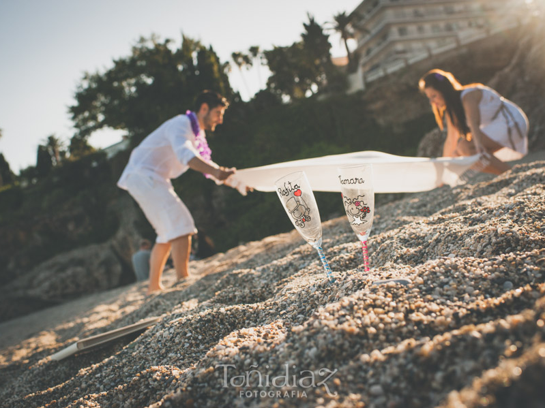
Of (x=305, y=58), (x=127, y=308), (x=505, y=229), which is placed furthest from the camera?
(x=305, y=58)

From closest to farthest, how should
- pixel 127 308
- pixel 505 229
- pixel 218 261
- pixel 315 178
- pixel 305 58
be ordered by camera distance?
pixel 505 229
pixel 315 178
pixel 127 308
pixel 218 261
pixel 305 58

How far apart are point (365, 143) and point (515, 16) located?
38.5 ft

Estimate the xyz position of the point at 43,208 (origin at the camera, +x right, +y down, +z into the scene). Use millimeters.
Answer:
(-13223, 237, 19108)

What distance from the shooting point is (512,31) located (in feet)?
55.3

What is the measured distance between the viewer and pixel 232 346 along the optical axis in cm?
129

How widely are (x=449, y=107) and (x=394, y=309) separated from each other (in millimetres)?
3835

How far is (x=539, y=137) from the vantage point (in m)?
7.19

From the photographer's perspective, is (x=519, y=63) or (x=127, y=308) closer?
(x=127, y=308)

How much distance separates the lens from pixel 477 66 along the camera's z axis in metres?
16.7

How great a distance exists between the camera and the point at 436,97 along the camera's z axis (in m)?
4.14

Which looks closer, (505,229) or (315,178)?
(505,229)

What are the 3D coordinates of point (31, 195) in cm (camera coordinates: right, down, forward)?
(-1470, -50, 2022)

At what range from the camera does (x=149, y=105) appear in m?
18.7

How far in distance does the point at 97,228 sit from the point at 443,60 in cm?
2084

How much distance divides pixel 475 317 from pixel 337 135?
59.9ft

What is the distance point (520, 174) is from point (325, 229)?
2148mm

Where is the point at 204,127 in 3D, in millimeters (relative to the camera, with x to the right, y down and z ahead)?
(-806, -921, 3930)

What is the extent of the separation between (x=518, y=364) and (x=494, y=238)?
3.71 feet

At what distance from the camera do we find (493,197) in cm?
277

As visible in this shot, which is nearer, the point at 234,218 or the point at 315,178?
the point at 315,178

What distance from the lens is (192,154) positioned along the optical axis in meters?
3.26

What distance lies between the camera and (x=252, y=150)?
18.4m
